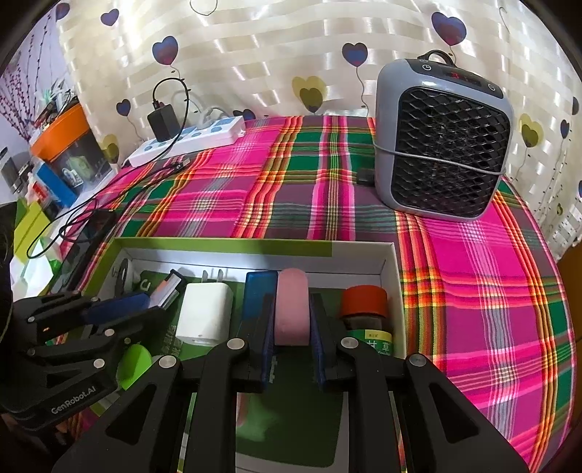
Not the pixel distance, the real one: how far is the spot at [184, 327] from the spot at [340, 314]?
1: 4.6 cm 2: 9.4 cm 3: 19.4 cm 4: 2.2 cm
2: 9.4 cm
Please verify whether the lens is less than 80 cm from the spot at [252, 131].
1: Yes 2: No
1: Yes
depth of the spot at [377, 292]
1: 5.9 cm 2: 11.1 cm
2: 11.1 cm
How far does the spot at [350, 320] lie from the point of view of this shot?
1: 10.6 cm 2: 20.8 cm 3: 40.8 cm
1: 10.6 cm
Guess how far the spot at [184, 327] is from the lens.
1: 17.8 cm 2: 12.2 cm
2: 12.2 cm
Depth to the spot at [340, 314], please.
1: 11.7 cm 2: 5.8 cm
1: 11.7 cm
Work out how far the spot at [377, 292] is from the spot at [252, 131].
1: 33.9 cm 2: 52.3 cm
1: 33.9 cm
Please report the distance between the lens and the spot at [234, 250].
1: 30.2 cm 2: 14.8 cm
2: 14.8 cm
